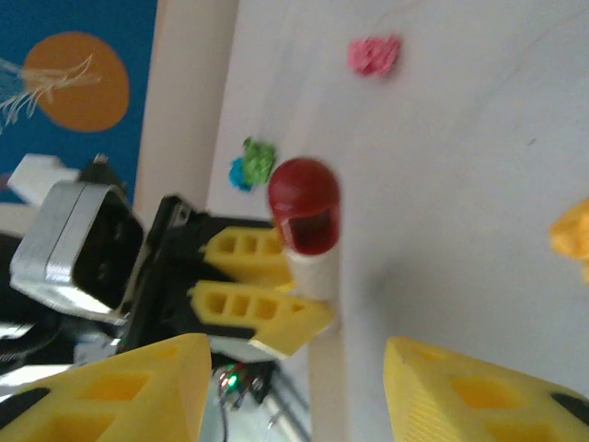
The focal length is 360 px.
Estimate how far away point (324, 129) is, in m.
0.417
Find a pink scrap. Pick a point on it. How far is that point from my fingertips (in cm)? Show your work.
Where the fingertips would meet: at (297, 350), depth ≈ 9.4 cm
Pink scrap: at (373, 55), depth ≈ 32.1 cm
Forward = object depth − fingertip depth = 32.1 − 9.4 = 22.7 cm
Right of the fingertips ≈ 7.0 cm
Down from the fingertips ≈ -18.1 cm
Total distance = √(forward² + right² + down²) = √(22.7² + 7.0² + (-18.1)²) = 29.9 cm
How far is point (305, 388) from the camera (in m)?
0.416
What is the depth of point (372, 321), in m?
0.335
